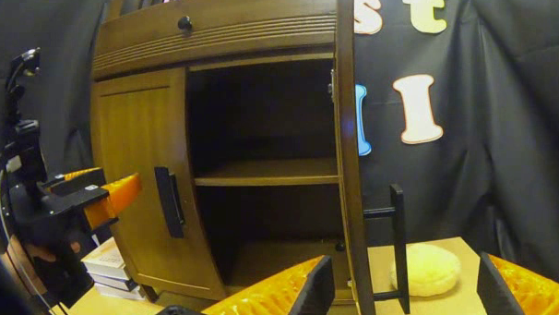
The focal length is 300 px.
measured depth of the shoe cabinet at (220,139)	885 mm
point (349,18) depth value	171 mm
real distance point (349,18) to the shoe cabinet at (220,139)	749 mm
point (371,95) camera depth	1170 mm
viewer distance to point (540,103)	596 mm
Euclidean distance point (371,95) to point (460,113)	405 mm
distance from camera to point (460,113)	1071 mm
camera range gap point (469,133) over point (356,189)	865 mm
